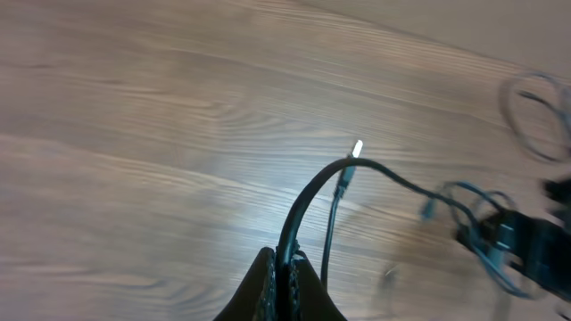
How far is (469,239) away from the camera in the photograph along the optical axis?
0.37 metres

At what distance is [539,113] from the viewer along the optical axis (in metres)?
0.62

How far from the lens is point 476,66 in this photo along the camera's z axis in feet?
2.02

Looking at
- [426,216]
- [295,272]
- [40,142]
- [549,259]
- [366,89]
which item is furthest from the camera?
[366,89]

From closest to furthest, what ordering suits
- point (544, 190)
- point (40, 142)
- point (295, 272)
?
point (295, 272)
point (544, 190)
point (40, 142)

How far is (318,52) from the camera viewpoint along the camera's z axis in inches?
21.66

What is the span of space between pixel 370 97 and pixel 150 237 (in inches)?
17.44

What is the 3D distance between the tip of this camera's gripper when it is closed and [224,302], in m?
0.37

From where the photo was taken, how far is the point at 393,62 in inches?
22.71

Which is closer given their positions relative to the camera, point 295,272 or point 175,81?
point 295,272

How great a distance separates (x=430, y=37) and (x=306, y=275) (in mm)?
673

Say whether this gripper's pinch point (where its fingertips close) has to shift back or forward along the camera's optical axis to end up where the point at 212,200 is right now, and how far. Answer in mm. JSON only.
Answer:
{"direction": "forward", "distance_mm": 352}

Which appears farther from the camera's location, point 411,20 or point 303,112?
point 411,20

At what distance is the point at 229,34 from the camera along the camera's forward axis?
20.66 inches

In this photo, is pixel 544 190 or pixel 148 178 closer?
pixel 544 190

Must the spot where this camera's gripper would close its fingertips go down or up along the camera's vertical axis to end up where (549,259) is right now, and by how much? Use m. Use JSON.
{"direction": "down", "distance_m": 0.071}

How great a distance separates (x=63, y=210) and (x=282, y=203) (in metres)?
0.31

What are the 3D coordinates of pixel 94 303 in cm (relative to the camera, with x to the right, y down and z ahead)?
(-25.8, 19.2, 38.5)

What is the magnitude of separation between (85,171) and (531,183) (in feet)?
2.60

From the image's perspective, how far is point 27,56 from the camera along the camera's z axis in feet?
1.47

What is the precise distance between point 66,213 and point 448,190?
620mm

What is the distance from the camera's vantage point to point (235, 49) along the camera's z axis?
52.0 centimetres

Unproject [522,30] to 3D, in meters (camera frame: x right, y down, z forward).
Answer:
(0.454, -0.250, 0.552)

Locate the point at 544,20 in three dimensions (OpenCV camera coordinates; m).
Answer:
(0.470, -0.256, 0.523)

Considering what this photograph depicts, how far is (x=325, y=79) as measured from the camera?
0.54 m

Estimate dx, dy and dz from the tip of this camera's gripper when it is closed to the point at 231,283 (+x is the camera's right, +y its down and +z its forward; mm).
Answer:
(-79, 145, 327)

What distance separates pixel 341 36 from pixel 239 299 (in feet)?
1.94
